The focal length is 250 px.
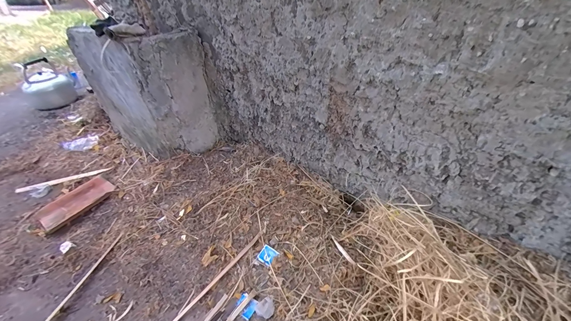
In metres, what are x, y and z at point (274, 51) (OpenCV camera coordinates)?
(-0.042, -0.399, 0.928)

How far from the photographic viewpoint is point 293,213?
1.017m

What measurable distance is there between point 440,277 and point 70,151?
189.9 cm

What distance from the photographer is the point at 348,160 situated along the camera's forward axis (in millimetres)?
1014

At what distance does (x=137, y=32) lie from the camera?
39.38 inches

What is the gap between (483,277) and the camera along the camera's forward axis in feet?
2.192

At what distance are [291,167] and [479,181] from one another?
69.9 cm

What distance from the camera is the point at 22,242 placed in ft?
3.448

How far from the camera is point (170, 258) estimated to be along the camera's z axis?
94.7 cm

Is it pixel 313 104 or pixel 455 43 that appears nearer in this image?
pixel 455 43

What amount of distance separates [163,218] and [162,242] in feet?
0.355

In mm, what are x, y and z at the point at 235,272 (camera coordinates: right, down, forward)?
(-173, 391, 885)

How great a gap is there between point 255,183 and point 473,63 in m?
0.848

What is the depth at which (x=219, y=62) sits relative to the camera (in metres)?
1.099

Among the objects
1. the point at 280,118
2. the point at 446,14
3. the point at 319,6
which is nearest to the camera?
the point at 446,14

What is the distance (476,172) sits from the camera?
0.771 metres

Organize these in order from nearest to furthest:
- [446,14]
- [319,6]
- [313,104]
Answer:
[446,14] < [319,6] < [313,104]

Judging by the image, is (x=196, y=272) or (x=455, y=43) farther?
(x=196, y=272)

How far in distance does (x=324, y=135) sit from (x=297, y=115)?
5.55 inches

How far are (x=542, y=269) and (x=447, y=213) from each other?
0.269m

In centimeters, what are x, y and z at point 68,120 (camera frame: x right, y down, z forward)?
(-143.4, -26.4, 167.4)

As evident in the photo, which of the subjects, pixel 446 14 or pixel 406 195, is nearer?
pixel 446 14

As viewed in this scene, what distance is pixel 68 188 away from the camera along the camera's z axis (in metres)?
1.280
